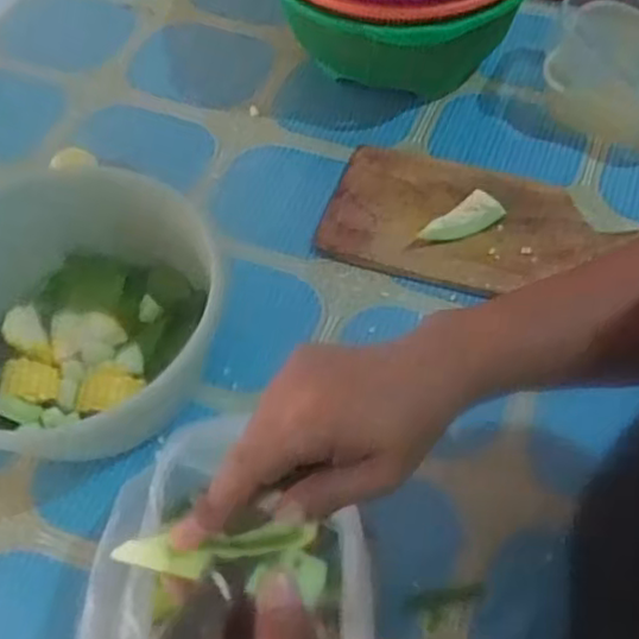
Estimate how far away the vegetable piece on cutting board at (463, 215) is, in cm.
70.1
